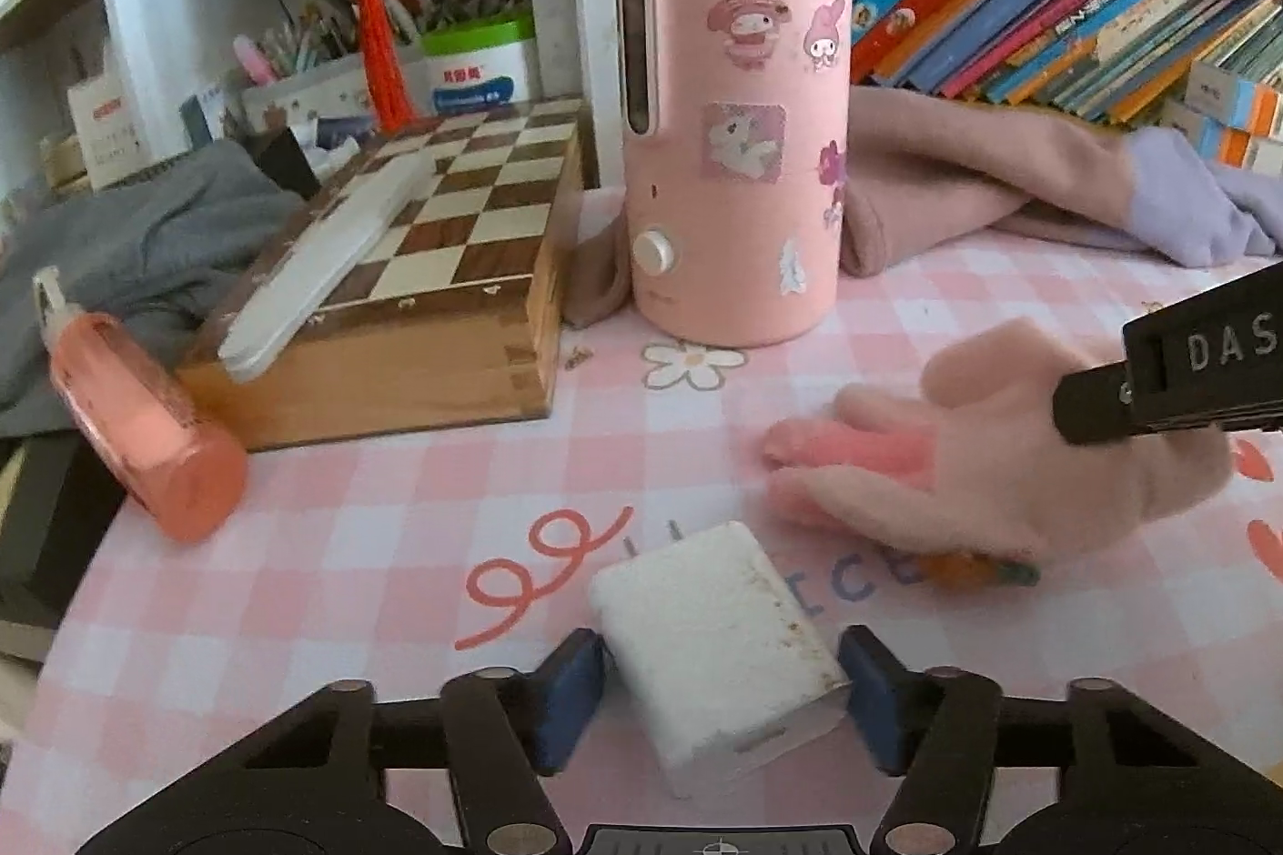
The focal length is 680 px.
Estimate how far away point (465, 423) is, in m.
0.223
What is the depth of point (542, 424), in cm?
22.6
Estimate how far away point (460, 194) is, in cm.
26.5
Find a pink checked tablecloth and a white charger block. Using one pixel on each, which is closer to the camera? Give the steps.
Pink checked tablecloth: at (358, 542), depth ≈ 19.0 cm
White charger block: at (722, 651), depth ≈ 13.8 cm
Comparison: 13.8 < 19.0
Closer: white charger block
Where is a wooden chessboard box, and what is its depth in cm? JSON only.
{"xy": [430, 242], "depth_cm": 23.2}
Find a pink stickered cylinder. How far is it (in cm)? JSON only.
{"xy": [735, 124], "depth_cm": 19.3}
